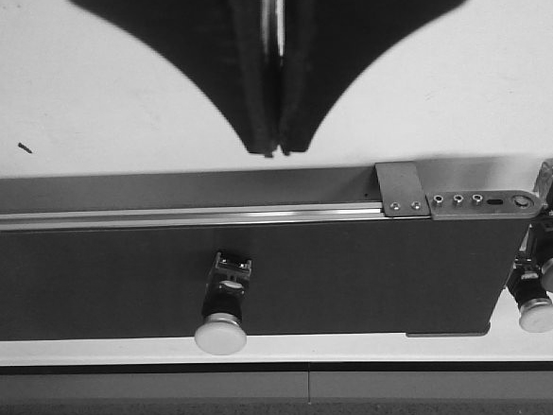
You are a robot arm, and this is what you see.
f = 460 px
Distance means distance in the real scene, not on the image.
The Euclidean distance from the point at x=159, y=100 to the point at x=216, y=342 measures 19.2 centimetres.
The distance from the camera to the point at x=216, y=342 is 34.0 centimetres.
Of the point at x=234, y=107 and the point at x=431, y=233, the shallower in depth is the point at x=234, y=107.
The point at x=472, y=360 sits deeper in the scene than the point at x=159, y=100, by 22.3 centimetres.
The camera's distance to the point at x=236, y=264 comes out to 37.4 centimetres.
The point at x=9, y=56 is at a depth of 35.1 centimetres.
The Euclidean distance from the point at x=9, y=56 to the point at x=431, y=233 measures 34.3 centimetres.
